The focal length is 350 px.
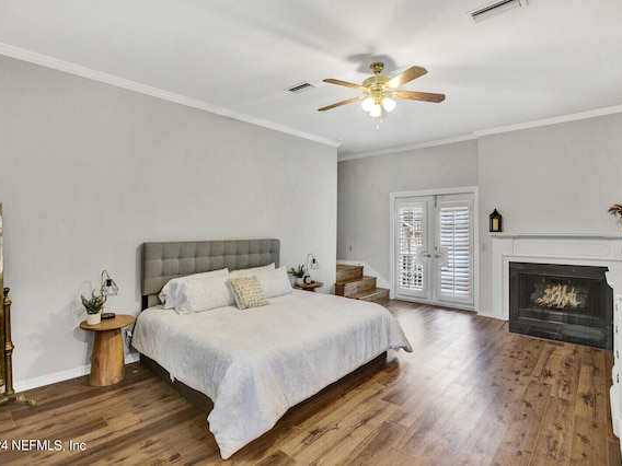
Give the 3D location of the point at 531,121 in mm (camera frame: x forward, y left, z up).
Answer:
(4826, -3106, 1564)

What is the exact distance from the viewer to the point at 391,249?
6.70m

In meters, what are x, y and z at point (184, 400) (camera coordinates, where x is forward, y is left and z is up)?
(2.89, 1.04, -1.38)

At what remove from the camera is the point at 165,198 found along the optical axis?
389 cm

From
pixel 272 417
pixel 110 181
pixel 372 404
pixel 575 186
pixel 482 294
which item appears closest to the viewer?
pixel 272 417

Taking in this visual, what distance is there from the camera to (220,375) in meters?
2.36

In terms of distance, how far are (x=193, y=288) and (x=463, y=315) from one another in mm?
4202

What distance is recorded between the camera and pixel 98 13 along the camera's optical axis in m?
2.47

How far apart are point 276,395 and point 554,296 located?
4.36 meters

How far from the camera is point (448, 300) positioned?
6049mm

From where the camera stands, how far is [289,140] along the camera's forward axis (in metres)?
5.29

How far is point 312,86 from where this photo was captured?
369cm

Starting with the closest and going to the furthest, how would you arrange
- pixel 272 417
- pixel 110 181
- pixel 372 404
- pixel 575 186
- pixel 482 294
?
pixel 272 417 → pixel 372 404 → pixel 110 181 → pixel 575 186 → pixel 482 294

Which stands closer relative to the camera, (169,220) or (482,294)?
(169,220)

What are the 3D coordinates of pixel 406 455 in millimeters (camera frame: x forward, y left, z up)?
(2171, -602, -1398)

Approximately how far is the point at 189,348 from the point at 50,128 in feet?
7.67

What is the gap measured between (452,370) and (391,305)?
278 centimetres

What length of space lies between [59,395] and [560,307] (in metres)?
5.81

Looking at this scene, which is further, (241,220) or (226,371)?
(241,220)

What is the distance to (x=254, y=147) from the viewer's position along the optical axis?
479 cm

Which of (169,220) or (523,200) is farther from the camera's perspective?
(523,200)

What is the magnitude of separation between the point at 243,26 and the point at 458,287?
5.11 meters

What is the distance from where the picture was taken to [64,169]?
3235mm
